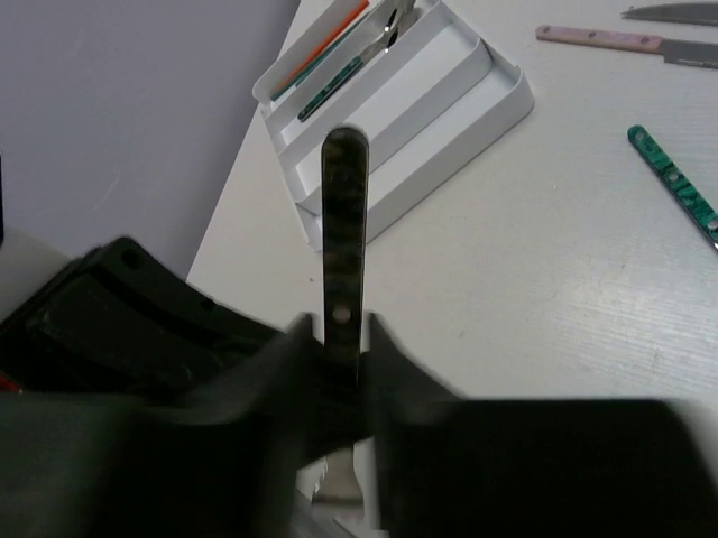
**What is the depth value of the surface at (194, 351)?
A. 15 centimeters
B. 30 centimeters**
A. 15 centimeters

**Estimate the distance that separates the surface at (450, 163) and the surface at (669, 233).
A. 20 centimeters
B. 35 centimeters
C. 63 centimeters**
A. 20 centimeters

**Can you measure the surface at (523, 62) to the surface at (194, 351)?
A. 44 centimeters
B. 28 centimeters
C. 18 centimeters
D. 69 centimeters**
A. 44 centimeters

**If I'm looking through this camera, how far away is the surface at (450, 163)?
A. 30 centimeters
B. 43 centimeters
C. 21 centimeters**
B. 43 centimeters

